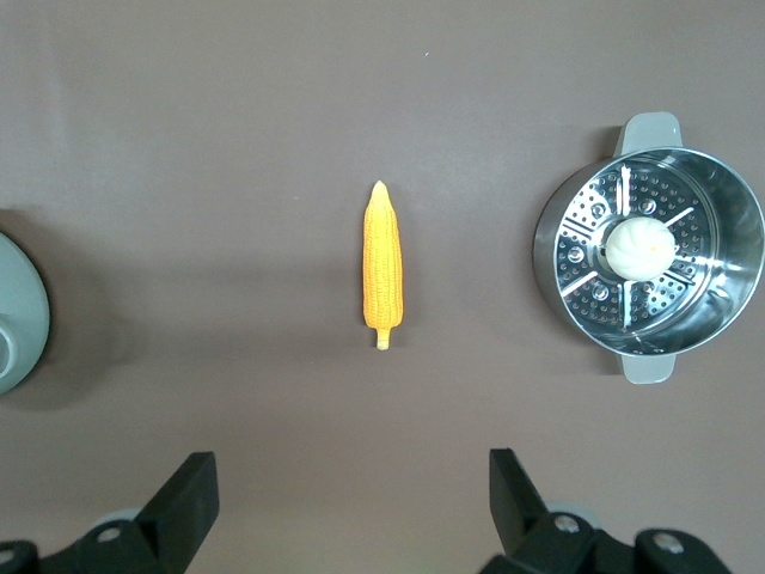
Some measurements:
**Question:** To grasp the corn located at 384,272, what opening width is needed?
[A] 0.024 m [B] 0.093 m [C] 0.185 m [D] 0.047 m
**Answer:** D

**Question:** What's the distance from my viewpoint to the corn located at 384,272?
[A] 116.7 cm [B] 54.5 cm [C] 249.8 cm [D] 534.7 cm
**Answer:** B

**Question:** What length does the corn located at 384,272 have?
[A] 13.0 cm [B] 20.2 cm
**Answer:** B

